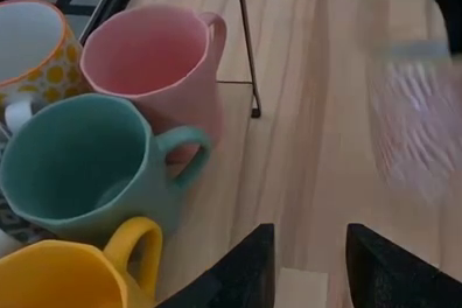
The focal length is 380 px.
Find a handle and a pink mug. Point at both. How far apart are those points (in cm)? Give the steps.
Handle: at (138, 228), depth ≈ 21.3 cm
Pink mug: at (154, 48), depth ≈ 28.6 cm
Gap across the image ≈ 12.8 cm
Depth gap = 28.6 − 21.3 = 7.3 cm
Total distance = √(gap across the image² + depth gap²) = √(12.8² + 7.3²) = 14.7 cm
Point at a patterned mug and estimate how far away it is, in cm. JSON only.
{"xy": [8, 50], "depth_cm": 26.2}
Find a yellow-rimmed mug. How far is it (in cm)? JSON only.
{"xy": [61, 275], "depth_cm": 20.9}
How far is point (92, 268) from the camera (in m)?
0.203
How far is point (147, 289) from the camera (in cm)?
24.0
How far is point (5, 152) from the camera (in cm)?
21.8
